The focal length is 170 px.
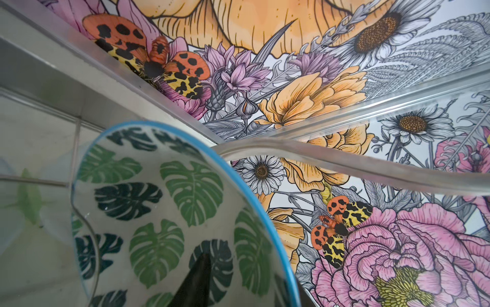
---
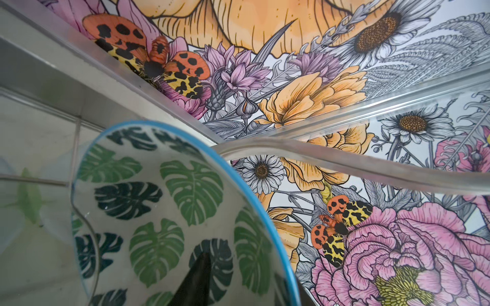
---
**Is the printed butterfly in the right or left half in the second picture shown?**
Right.

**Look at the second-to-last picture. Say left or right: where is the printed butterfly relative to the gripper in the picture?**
Right.

